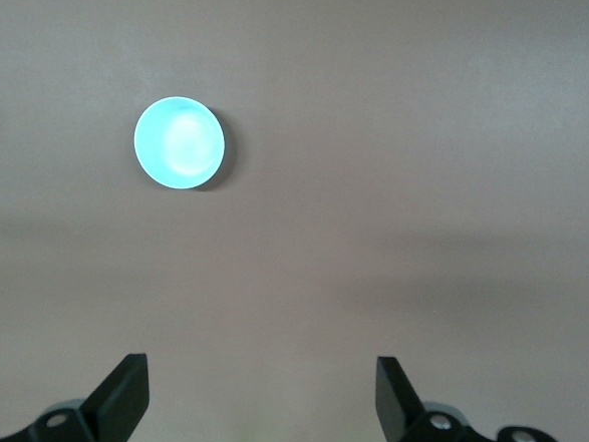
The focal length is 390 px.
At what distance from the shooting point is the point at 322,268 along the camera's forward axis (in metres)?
0.586

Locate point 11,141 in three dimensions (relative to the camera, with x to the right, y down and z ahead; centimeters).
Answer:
(-40.9, -11.5, 55.3)

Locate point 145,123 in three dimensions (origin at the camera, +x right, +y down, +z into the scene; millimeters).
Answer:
(-198, -130, 516)

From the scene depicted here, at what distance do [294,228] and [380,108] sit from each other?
0.208 m

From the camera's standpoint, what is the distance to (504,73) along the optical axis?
53.1 centimetres

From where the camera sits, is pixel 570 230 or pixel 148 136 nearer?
pixel 148 136

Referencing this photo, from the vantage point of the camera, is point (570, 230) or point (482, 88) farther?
point (570, 230)

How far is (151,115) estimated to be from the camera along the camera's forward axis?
51.3 cm

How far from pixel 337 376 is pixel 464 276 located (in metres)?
0.252

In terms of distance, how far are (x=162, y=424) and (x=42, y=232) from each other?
1.199 feet

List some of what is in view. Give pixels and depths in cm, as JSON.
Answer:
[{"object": "blue bowl", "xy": [179, 142], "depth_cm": 55.1}]

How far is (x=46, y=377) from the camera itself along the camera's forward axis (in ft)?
2.048

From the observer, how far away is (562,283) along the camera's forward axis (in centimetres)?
58.7

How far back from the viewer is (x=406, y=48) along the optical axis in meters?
0.526

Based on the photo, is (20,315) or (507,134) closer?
(507,134)

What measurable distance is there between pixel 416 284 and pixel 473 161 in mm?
196

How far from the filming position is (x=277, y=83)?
0.537m

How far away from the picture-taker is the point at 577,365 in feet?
2.007
